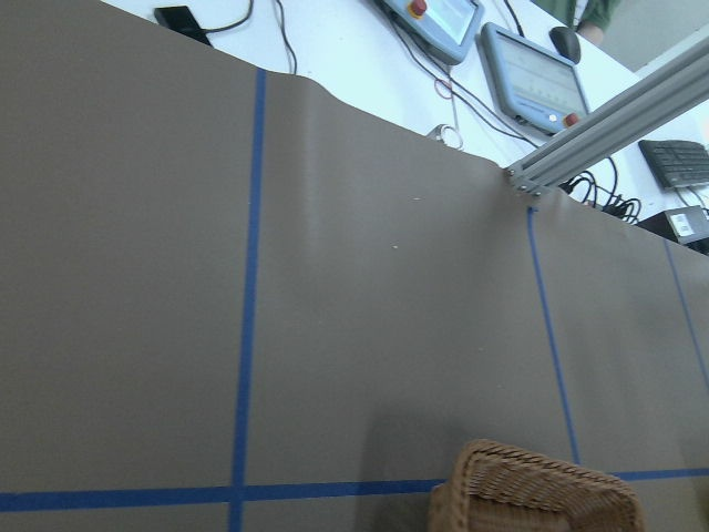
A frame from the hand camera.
Find the real distance, not the image one, between the spot at column 214, row 181 and the spot at column 690, row 79. I need it in millimetres. Answer in JSON.
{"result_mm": 478}
Is the spot at column 690, row 79 less than 400 millimeters out from the lens? Answer in JSON.
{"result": false}
How much larger is the depth of the spot at column 440, row 340 than that of the spot at column 349, row 495 (millimetres)? Answer in JSON.
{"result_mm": 118}
